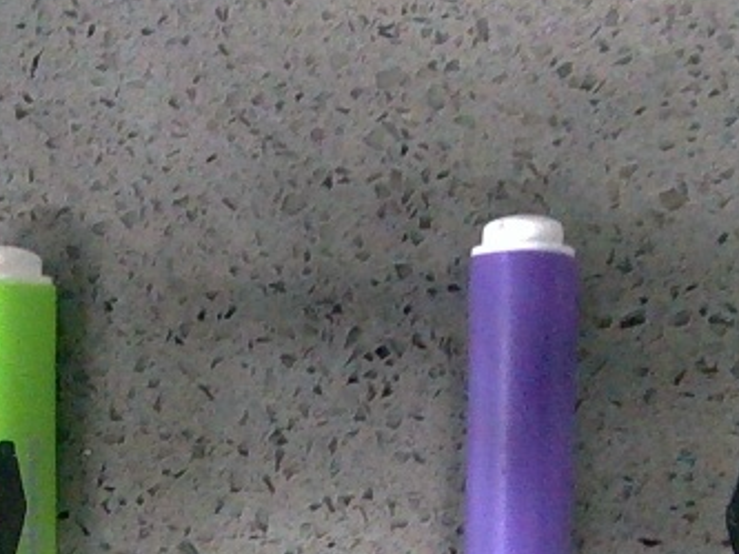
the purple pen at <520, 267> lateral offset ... right: 1 inch
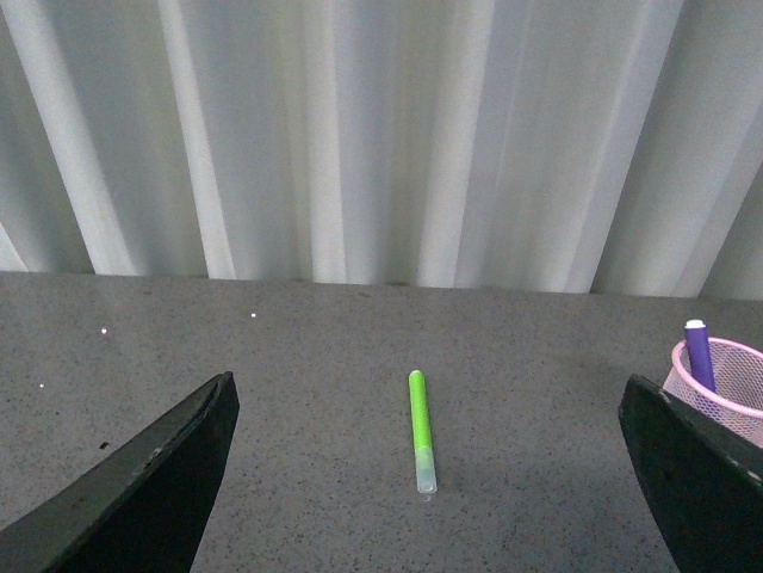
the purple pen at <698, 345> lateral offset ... right: 10 inches
